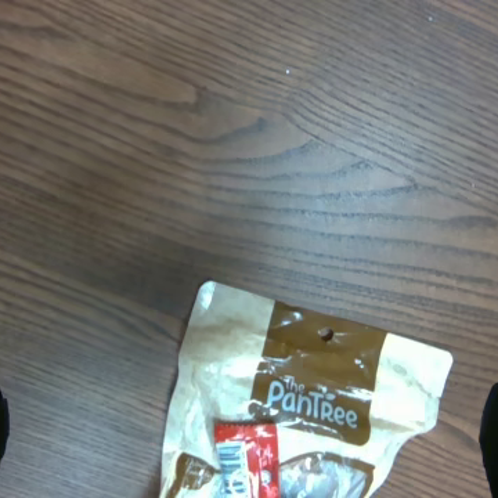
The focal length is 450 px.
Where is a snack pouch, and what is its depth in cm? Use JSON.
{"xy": [302, 372], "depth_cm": 25.1}
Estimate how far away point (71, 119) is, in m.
0.239
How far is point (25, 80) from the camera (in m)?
0.235
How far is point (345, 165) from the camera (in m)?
0.250
